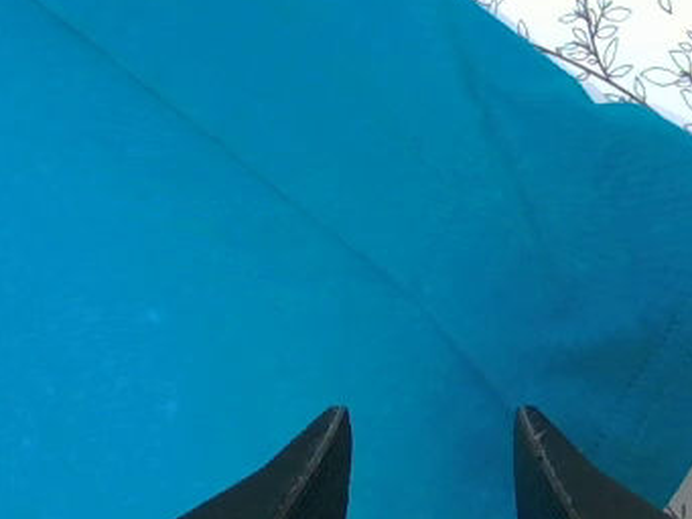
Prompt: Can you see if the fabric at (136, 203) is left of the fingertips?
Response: yes

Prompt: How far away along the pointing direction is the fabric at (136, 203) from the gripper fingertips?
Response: 10.1 cm

